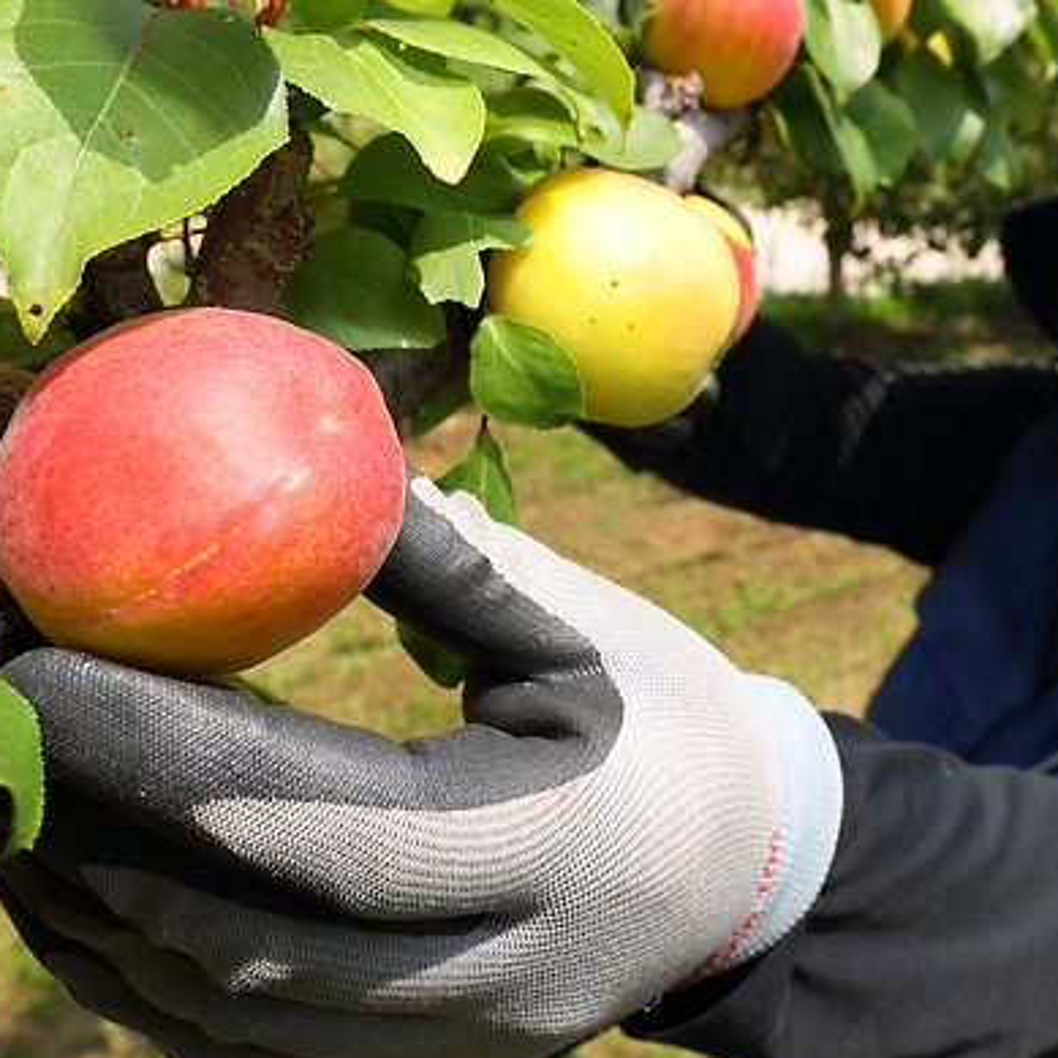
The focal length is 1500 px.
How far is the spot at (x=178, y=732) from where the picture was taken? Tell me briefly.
The spot at (x=178, y=732) sits about 11.0 inches away.
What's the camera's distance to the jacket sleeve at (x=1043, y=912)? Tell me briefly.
I'd say 18.4 inches.
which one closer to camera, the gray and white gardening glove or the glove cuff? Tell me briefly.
Closer: the gray and white gardening glove
